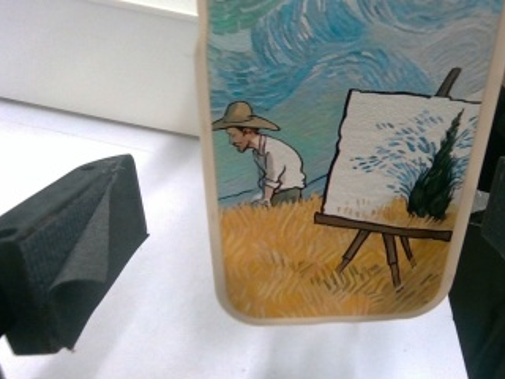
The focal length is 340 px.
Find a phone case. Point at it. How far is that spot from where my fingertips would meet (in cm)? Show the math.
Where the fingertips would meet: pixel (312, 174), depth ≈ 10.8 cm
Phone case: pixel (349, 86), depth ≈ 8.5 cm
Forward = object depth - fingertip depth = 8.5 - 10.8 = -2.3 cm
Right of the fingertips ≈ 0.8 cm
Down from the fingertips ≈ -2.1 cm
Straight-line distance = sqrt(forward^2 + right^2 + down^2) = sqrt((-2.3)^2 + 0.8^2 + (-2.1)^2) = 3.2 cm
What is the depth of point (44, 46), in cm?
24.0
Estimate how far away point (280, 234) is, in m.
0.099
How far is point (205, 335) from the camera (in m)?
0.154
